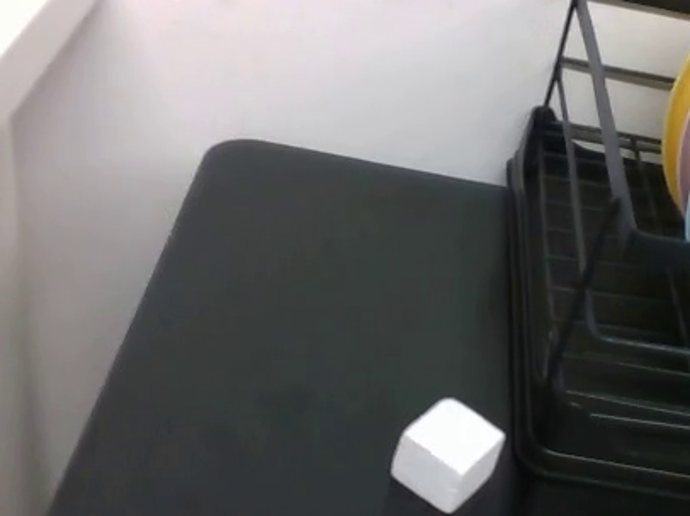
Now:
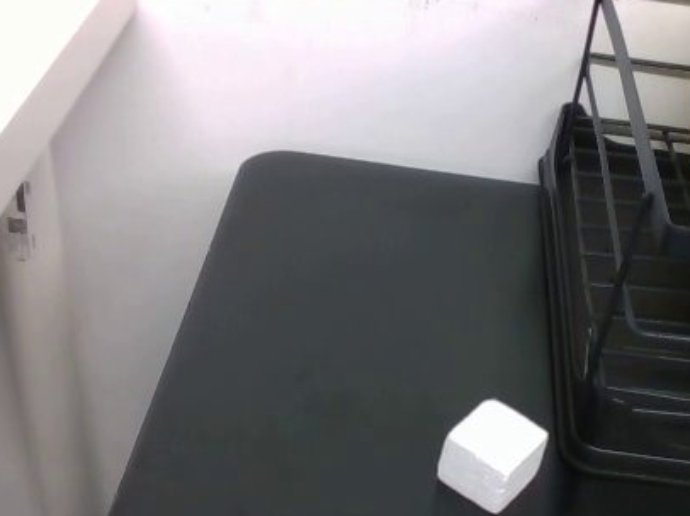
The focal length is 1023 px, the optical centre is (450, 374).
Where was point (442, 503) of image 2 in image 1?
[395, 501]
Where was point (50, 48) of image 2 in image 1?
[14, 21]
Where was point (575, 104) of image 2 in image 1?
[545, 108]
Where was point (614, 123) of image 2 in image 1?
[584, 128]
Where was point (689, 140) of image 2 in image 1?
[656, 149]
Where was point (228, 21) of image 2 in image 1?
[199, 4]
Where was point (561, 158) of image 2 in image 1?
[530, 161]
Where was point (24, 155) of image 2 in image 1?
out of view
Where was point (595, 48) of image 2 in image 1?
[568, 53]
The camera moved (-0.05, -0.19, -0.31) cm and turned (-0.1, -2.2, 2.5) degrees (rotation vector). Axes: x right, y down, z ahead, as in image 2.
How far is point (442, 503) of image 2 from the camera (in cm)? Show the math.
In image 1: (395, 501)
Lens distortion: small
Without the rotation = (395, 501) rotated by (0.1, 2.2, -2.5) degrees = (440, 500)
Disparity in y = 500 - 503 = -3 px, too small to triangulate
Depth ≈ 46.3 cm
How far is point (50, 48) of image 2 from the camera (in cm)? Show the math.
In image 1: (14, 21)
Lens distortion: small
Without the rotation = (14, 21) rotated by (0.1, 2.2, -2.5) degrees = (45, 43)
Disparity in x = 45 - 50 = -5 px, too small to triangulate
Depth ≈ 60.1 cm
